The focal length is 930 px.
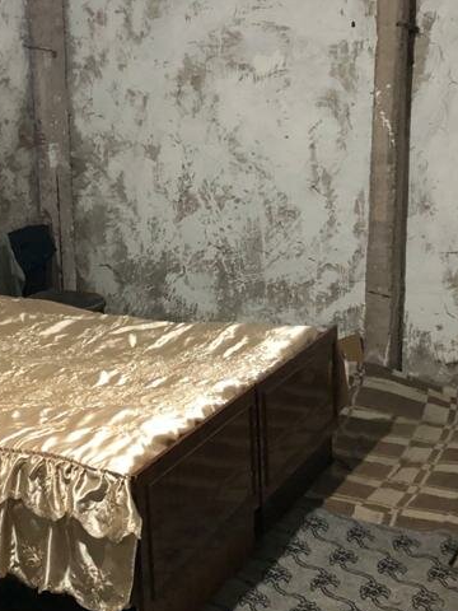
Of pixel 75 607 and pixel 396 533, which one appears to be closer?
pixel 75 607

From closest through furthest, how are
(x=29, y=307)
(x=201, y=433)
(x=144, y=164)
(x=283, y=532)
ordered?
(x=201, y=433) → (x=283, y=532) → (x=29, y=307) → (x=144, y=164)

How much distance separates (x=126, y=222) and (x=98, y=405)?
2.58m

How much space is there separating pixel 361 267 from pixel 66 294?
5.44ft

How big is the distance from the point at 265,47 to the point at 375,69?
0.63 meters

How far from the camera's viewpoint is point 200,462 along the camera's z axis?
112 inches

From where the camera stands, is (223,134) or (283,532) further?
(223,134)

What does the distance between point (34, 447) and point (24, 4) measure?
347 centimetres

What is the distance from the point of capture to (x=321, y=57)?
485 cm

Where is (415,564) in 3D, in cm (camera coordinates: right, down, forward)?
(63, 88, 322)

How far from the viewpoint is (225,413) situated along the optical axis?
302cm

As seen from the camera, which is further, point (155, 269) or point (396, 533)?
point (155, 269)

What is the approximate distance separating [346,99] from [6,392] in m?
2.51

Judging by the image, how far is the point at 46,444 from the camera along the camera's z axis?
2675 mm

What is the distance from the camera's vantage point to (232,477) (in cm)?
305

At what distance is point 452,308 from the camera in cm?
483

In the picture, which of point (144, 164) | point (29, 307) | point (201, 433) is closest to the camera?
point (201, 433)

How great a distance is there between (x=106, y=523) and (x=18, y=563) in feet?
1.17

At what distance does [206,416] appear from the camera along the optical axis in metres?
2.92

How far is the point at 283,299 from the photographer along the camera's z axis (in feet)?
17.2

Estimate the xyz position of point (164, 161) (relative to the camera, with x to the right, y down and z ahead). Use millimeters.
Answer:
(-374, -835, 5336)

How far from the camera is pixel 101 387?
3326mm

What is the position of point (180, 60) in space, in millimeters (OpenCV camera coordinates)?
(-277, -1372, 5173)
